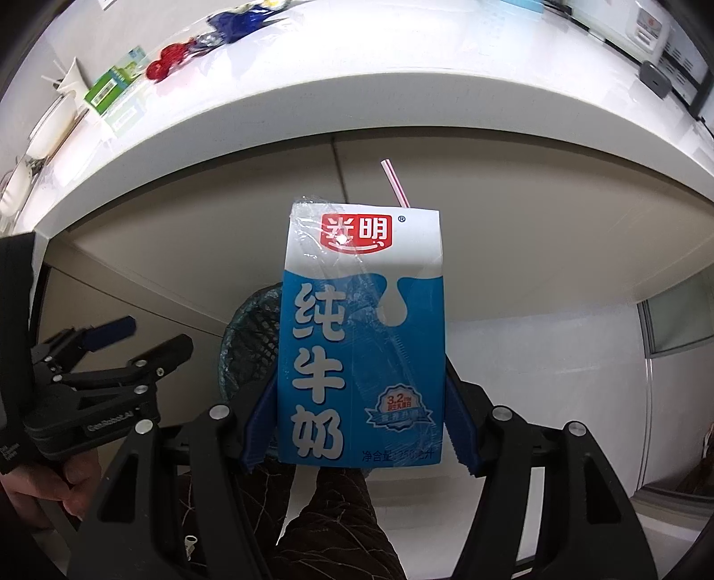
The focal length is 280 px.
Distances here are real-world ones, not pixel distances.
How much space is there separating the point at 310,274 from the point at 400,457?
0.252 ft

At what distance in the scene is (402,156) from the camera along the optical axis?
0.15 metres

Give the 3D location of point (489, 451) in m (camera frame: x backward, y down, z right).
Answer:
(-0.062, 0.045, 0.036)

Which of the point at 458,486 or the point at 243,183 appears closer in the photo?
the point at 243,183

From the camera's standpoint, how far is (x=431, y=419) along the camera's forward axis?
0.300 ft

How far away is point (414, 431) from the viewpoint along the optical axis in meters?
0.09

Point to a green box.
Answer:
(112,84)

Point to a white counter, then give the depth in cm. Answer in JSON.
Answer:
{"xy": [401, 103], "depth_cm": 10.0}

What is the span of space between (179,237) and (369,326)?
24.6 centimetres

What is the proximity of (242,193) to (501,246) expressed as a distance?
0.25 meters

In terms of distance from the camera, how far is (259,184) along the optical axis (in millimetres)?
178

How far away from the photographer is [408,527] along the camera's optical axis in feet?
2.27

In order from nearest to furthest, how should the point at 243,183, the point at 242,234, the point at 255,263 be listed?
the point at 243,183
the point at 242,234
the point at 255,263

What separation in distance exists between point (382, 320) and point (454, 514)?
1.02m

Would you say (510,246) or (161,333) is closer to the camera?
(510,246)

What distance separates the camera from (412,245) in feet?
0.35

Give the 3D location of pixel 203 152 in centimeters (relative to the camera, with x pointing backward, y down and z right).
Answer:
(-11.5, -7.5, -8.5)

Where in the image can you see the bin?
(251, 344)

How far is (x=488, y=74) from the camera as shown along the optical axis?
0.08 meters

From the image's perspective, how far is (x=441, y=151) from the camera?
0.476 ft
